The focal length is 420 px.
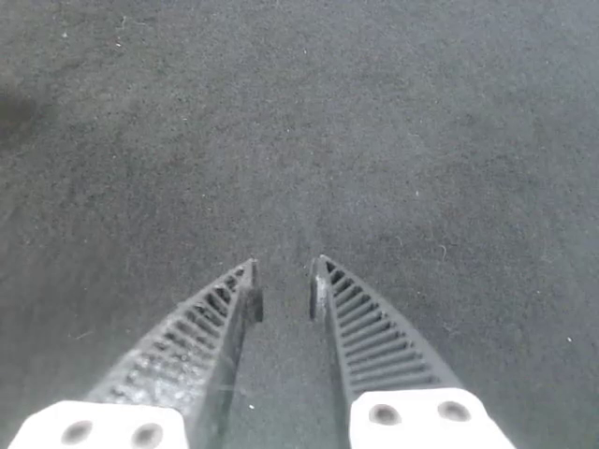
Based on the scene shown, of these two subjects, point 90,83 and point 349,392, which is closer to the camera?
point 349,392

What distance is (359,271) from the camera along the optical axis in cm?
17.2

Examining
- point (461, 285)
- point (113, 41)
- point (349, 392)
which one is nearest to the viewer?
point (349, 392)

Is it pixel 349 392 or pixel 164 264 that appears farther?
pixel 164 264

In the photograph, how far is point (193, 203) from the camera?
0.183m

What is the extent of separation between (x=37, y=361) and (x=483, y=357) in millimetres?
169

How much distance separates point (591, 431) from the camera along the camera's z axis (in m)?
0.151

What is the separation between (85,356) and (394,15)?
20.8 cm

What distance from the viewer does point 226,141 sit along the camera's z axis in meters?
0.193

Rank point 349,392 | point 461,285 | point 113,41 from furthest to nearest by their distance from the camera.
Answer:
point 113,41 > point 461,285 > point 349,392

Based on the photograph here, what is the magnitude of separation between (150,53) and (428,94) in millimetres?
135

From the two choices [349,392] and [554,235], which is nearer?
[349,392]

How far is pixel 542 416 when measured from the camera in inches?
6.04

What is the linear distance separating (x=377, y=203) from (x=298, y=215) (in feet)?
0.113

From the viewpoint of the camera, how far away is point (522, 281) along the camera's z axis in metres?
0.170

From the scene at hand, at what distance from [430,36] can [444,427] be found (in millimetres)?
188

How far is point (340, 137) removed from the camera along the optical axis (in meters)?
0.192

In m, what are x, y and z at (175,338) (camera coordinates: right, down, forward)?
(-0.027, 0.028, 0.099)

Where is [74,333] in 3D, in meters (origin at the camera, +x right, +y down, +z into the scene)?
(-0.085, 0.045, 0.166)

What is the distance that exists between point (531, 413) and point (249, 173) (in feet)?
0.469

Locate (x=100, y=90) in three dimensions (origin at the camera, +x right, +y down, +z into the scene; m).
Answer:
(-0.092, -0.061, 0.203)

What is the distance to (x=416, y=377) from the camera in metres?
0.089

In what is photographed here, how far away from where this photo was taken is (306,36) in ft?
0.693
